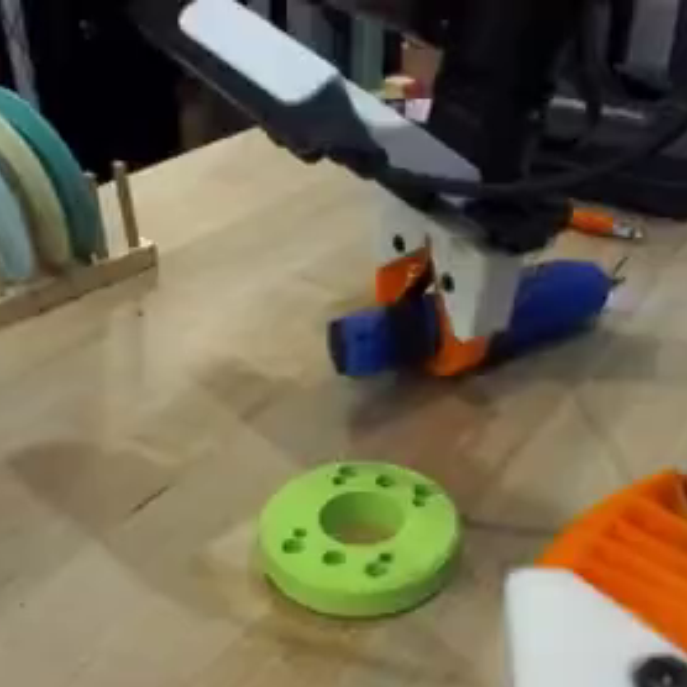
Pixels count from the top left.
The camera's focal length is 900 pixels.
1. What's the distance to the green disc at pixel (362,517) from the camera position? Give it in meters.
Approximately 0.421 m
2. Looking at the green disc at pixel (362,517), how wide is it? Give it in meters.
Approximately 0.085 m
